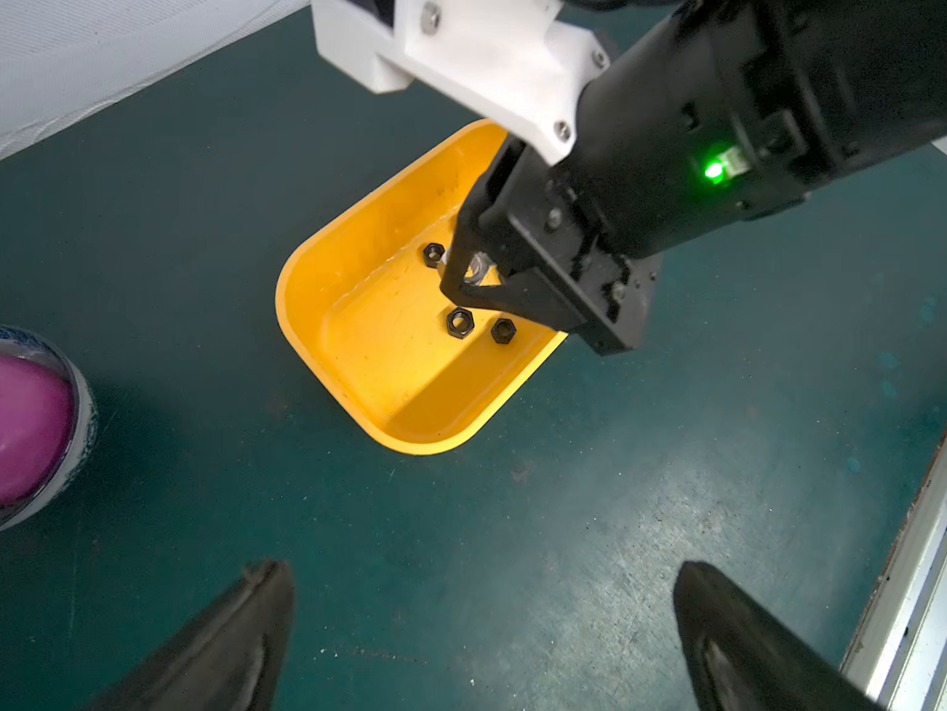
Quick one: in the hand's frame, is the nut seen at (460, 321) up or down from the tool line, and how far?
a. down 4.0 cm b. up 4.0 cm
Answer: a.
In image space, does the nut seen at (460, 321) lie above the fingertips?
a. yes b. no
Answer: a.
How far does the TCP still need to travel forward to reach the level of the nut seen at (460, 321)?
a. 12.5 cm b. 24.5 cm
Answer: b.
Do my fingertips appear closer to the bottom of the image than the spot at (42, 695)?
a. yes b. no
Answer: b.
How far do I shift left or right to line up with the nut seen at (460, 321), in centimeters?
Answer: Left 1.9 cm
